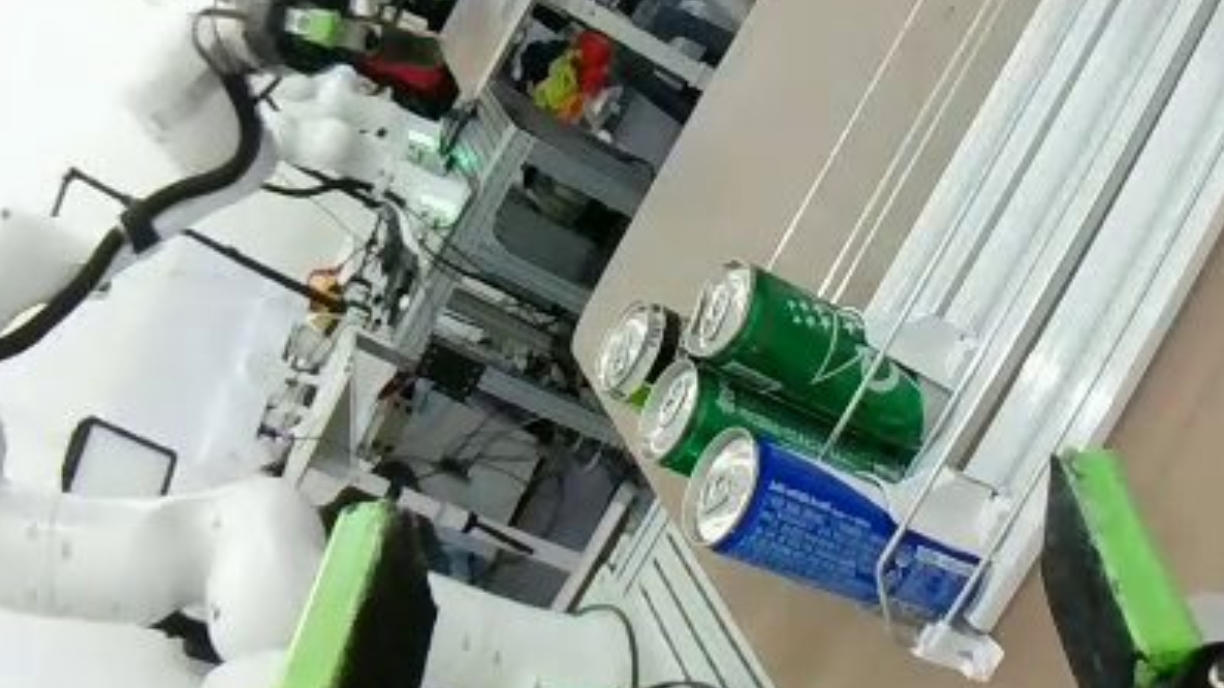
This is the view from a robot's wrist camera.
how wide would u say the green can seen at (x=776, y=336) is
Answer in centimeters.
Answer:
5.1 cm
